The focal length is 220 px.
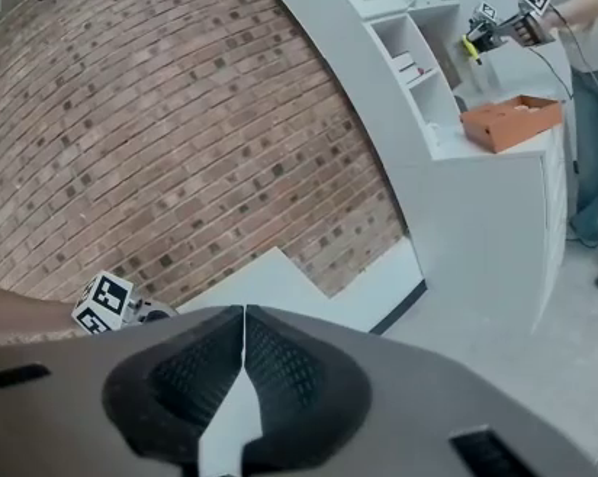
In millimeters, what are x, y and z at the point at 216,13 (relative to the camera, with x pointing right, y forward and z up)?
(-277, 544, 876)

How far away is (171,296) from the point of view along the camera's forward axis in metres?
0.741

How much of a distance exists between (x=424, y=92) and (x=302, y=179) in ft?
2.092

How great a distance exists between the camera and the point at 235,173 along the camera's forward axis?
733mm

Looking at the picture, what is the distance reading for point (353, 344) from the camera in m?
0.080

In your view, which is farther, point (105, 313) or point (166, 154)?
point (166, 154)

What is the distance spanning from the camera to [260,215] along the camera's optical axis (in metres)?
0.805

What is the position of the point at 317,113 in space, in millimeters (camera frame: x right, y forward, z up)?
(90, 805, 495)

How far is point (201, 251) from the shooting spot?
0.747 m

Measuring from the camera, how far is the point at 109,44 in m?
0.411

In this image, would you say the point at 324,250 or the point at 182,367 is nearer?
the point at 182,367

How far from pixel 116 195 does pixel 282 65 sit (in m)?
0.805

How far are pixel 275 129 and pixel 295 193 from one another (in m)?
0.258

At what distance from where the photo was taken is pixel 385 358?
0.230 ft

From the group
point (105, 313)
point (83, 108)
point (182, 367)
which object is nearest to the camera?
point (182, 367)

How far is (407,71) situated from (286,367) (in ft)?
3.058

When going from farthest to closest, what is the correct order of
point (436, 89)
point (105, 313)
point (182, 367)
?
point (436, 89)
point (105, 313)
point (182, 367)

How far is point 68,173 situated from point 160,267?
49.2cm

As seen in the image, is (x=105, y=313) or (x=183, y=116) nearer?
(x=105, y=313)

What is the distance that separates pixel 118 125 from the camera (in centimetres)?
52.1

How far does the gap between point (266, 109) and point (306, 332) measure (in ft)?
2.707

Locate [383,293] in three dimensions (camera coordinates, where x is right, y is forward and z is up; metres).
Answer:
(0.423, 1.105, -0.277)

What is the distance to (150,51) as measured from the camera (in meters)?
0.491
